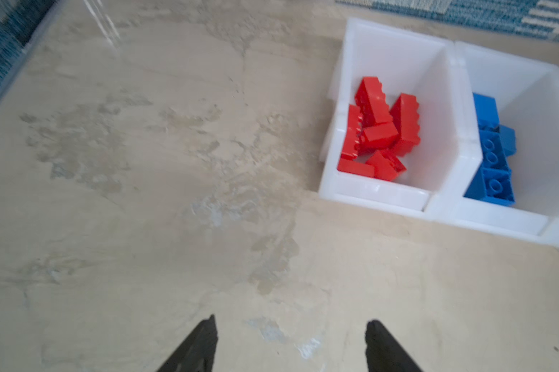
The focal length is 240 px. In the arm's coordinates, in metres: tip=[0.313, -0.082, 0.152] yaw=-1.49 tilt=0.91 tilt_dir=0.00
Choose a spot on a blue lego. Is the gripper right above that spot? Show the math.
Blue lego: at (485, 103)
Spot straight below the gripper: (274, 328)
Offset right in the image: about 0.254 m
Offset up in the image: about 0.232 m
Image right, in the arm's axes = (cos(yaw), sin(yaw)) = (cos(-1.49), sin(-1.49)) = (0.081, -0.997)
Image up, in the arm's axes = (-sin(yaw), cos(yaw)) = (0.997, 0.081)
Move = offset right * image right + offset up * image up = 0.254 * (0.081, -0.997) + 0.232 * (0.997, 0.081) = (0.252, -0.234) m
New position = tip + move = (0.313, -0.082) + (0.252, -0.234) = (0.565, -0.316) m
Distance to move = sqrt(0.252^2 + (-0.234)^2) = 0.344 m
Lined up (within 0.02 m)? 0.344 >= 0.02, so no
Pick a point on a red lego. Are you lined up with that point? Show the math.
Red lego: at (389, 167)
Spot straight below the gripper: (274, 328)
Offset right in the image: about 0.110 m
Offset up in the image: about 0.137 m
Image right, in the arm's axes = (cos(yaw), sin(yaw)) = (cos(-1.49), sin(-1.49)) = (0.081, -0.997)
Image up, in the arm's axes = (-sin(yaw), cos(yaw)) = (0.997, 0.081)
Move = offset right * image right + offset up * image up = 0.110 * (0.081, -0.997) + 0.137 * (0.997, 0.081) = (0.145, -0.099) m
New position = tip + move = (0.313, -0.082) + (0.145, -0.099) = (0.458, -0.181) m
Distance to move = sqrt(0.145^2 + (-0.099)^2) = 0.176 m
Lined up (within 0.02 m)? 0.176 >= 0.02, so no
